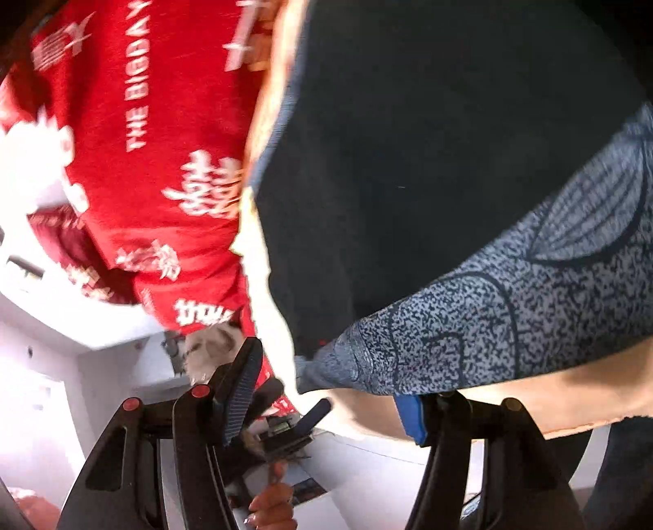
Q: Compute the depth of pixel [174, 192] in camera coordinates.
A: 467 mm.
Q: In this image, which is closer: pixel [181, 289] or pixel [183, 185]?
A: Pixel [183, 185].
Q: Compared with pixel [207, 188], is pixel [146, 100] closer to the camera?
A: Yes.
Q: Which one is closer to the lens, pixel [205, 103] or pixel [177, 173], in this image?
A: Pixel [205, 103].
